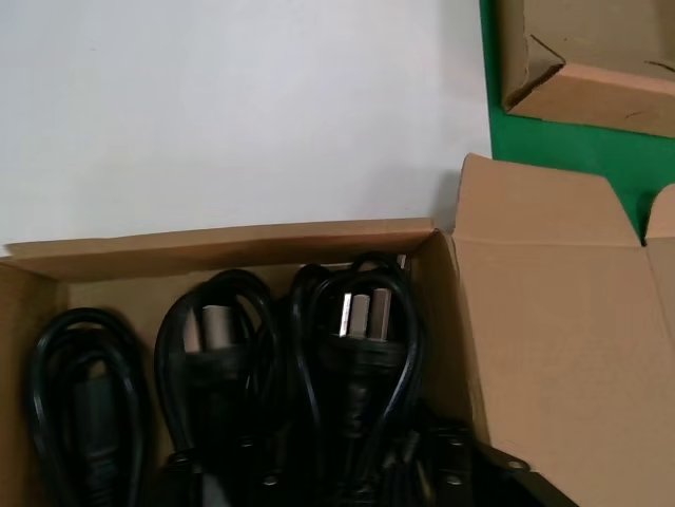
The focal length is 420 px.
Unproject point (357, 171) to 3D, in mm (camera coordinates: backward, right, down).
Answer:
(-240, 10, -49)

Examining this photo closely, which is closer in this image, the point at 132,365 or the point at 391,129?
the point at 132,365

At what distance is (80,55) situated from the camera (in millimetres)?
220

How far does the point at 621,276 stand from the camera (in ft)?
0.844

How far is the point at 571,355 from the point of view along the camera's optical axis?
219 millimetres

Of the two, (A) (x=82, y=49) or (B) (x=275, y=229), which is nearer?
(B) (x=275, y=229)

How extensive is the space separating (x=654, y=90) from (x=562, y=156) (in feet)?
0.196

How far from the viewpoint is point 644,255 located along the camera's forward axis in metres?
0.276

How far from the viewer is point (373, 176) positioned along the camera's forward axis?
24.2cm

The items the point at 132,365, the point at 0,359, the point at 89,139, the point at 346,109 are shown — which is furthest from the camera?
the point at 346,109

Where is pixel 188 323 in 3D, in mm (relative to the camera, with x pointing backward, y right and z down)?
(-161, -59, 26)

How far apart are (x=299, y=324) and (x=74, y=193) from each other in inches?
5.64

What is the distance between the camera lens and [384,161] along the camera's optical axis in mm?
245

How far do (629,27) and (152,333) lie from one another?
39.5 centimetres

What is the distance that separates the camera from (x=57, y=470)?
16.8cm

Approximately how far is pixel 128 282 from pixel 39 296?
0.121 feet

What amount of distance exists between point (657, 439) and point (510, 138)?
0.203 metres

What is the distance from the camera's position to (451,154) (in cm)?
25.5

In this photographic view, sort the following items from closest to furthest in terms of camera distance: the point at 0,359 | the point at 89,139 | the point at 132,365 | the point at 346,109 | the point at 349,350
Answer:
1. the point at 349,350
2. the point at 0,359
3. the point at 132,365
4. the point at 89,139
5. the point at 346,109

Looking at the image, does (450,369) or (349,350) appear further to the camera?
(450,369)

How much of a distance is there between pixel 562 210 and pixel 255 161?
18.0 cm

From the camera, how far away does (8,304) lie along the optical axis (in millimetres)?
165

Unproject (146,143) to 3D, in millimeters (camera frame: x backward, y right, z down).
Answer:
(-219, -103, -60)
